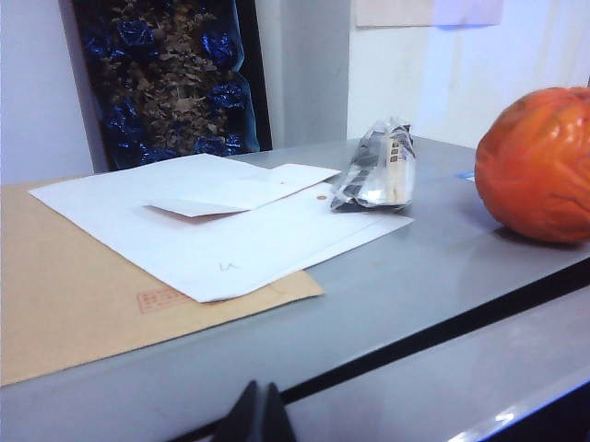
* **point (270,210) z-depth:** 24.7 centimetres
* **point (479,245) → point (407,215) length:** 4.7 centimetres
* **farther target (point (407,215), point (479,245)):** point (407,215)
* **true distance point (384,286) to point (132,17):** 48.7 centimetres
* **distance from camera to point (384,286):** 17.2 centimetres
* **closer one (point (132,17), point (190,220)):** point (190,220)
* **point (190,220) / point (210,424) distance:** 14.0 centimetres
